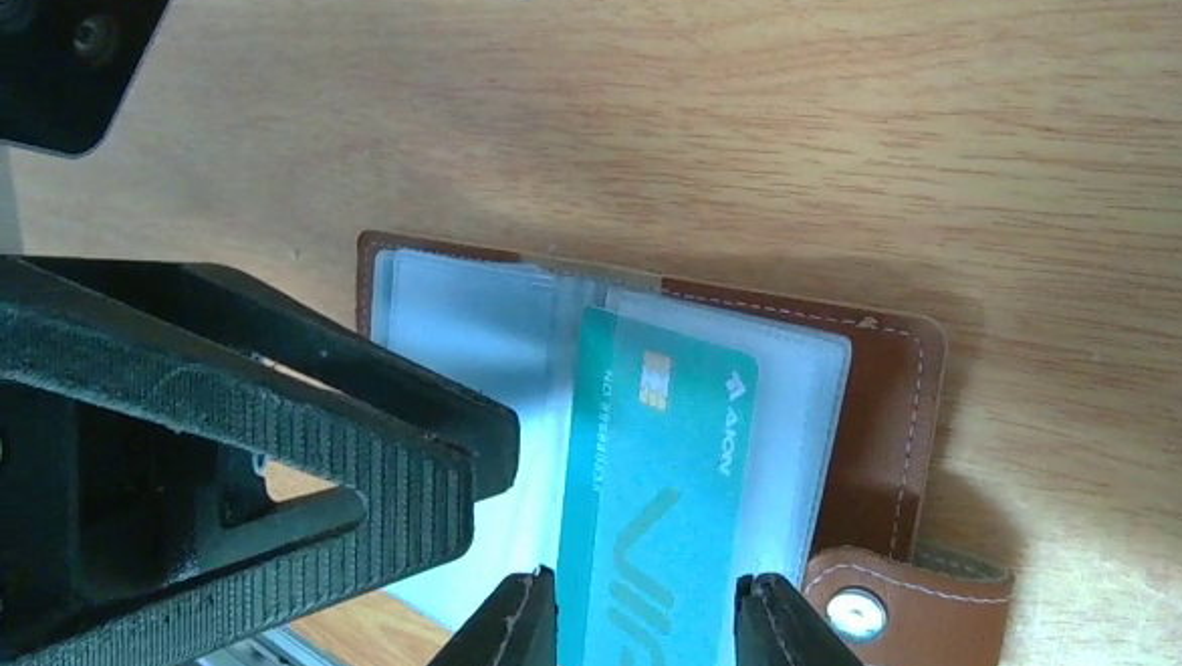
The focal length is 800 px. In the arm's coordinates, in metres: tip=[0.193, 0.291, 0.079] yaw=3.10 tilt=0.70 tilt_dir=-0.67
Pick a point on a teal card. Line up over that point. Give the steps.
Teal card: pixel (666, 400)
Spot straight below the gripper: (801, 521)
Error right in the image ~ -0.030 m
Error up in the image ~ 0.018 m
Image right, in the arm's axes = (cos(yaw), sin(yaw)) = (cos(3.10), sin(3.10)) = (-0.999, 0.042)
Image up, in the arm's axes = (-sin(yaw), cos(yaw)) = (-0.042, -0.999)
Move = error right * image right + error up * image up = -0.030 * (-0.999, 0.042) + 0.018 * (-0.042, -0.999) = (0.029, -0.019) m
Goal = tip + move = (0.193, 0.291) + (0.029, -0.019) = (0.222, 0.272) m
Length of the move = sqrt(0.029**2 + (-0.019)**2) = 0.035 m
Lined up to begin with (within 0.02 m)? 0.035 >= 0.02, so no
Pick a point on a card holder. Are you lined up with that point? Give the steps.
Card holder: pixel (920, 608)
Spot straight below the gripper: (801, 521)
Error right in the image ~ 0.020 m
Error up in the image ~ -0.012 m
Image right, in the arm's axes = (cos(yaw), sin(yaw)) = (cos(3.10), sin(3.10)) = (-0.999, 0.042)
Image up, in the arm's axes = (-sin(yaw), cos(yaw)) = (-0.042, -0.999)
Move = error right * image right + error up * image up = 0.020 * (-0.999, 0.042) + (-0.012) * (-0.042, -0.999) = (-0.019, 0.013) m
Goal = tip + move = (0.193, 0.291) + (-0.019, 0.013) = (0.174, 0.304) m
Length of the move = sqrt((-0.019)**2 + 0.013**2) = 0.023 m
Lined up (within 0.02 m)? 0.023 >= 0.02, so no
